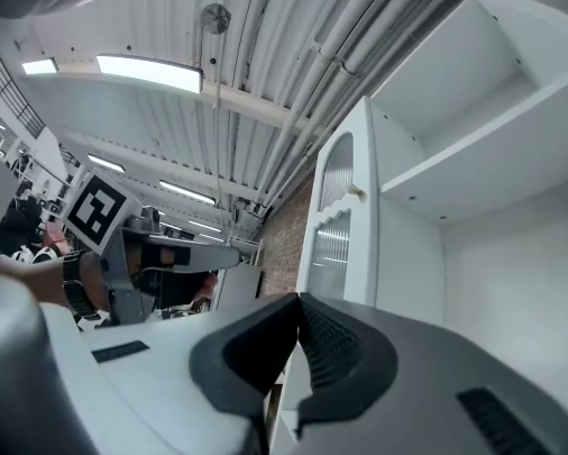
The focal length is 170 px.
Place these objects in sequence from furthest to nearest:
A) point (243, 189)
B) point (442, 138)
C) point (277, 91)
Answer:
point (243, 189)
point (277, 91)
point (442, 138)

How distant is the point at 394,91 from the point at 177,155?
327.1 cm

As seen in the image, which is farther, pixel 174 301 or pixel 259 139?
pixel 259 139

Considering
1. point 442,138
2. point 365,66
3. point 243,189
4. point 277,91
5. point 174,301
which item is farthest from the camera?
point 243,189

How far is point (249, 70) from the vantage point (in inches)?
43.39

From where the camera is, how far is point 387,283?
239 mm

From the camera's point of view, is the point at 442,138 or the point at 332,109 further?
the point at 332,109

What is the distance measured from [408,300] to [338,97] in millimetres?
1174

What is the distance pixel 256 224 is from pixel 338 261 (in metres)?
3.713

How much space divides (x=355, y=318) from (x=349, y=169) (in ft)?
1.240

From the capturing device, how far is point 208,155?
246.4 cm

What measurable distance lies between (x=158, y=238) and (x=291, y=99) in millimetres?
1682

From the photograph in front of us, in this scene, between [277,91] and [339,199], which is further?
[277,91]

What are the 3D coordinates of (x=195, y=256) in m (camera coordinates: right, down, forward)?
(-0.092, 0.031, 0.169)

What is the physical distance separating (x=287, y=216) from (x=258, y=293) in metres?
1.197

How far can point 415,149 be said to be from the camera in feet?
1.206

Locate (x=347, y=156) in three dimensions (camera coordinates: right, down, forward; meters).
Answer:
(0.168, -0.188, 0.405)

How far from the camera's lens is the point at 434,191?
0.216 m

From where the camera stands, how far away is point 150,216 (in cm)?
18.9

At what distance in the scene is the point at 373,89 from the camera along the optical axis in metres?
0.768

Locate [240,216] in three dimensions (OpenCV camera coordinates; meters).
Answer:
(-1.013, -0.255, 3.919)

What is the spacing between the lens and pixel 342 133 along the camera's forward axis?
1.466 ft

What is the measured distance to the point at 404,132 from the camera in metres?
0.374
